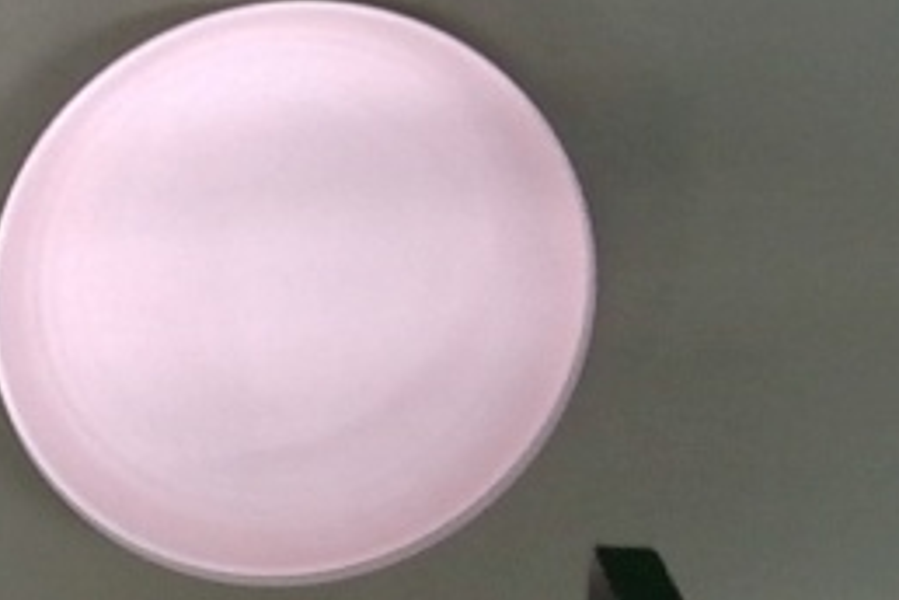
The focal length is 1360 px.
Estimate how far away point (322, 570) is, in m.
0.47
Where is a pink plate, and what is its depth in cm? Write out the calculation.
Position in the image: (297, 249)
Edge pixels: (290, 1), (290, 580)
Span in the image = 580 - 1 = 579 px
True span ~ 20.4 cm
Distance = focal length * true span / span in the image = 1360 * 20.4 / 579 = 47.9 cm
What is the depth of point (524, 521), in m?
0.50
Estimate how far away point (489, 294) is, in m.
0.47
